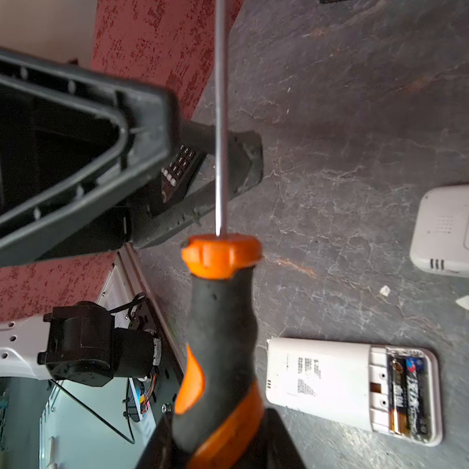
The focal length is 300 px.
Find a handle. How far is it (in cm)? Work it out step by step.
Pixel: (217, 431)
Edge pixels: (182, 384), (257, 383)
Span in the image = sqrt((257 - 182)^2 + (384 - 383)^2) = 75 px
Real span: about 1.8 cm
Depth = focal length * real span / span in the image = 300 * 1.8 / 75 = 7.2 cm
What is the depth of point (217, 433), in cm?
7.0
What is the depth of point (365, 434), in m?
0.214
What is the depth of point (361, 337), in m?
0.232
